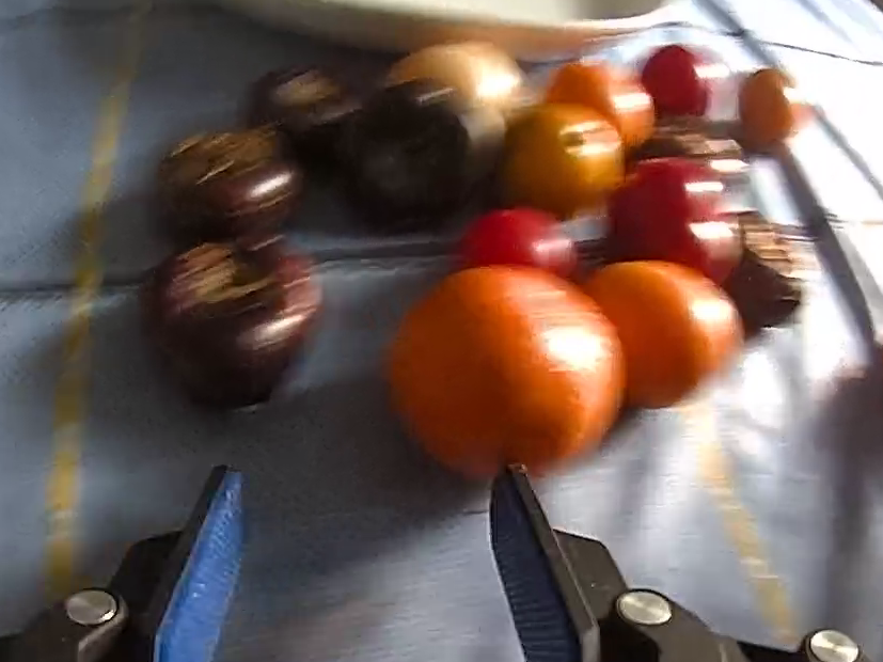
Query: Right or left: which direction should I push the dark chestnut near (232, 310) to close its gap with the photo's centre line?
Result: Right
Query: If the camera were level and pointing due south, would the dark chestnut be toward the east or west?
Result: East
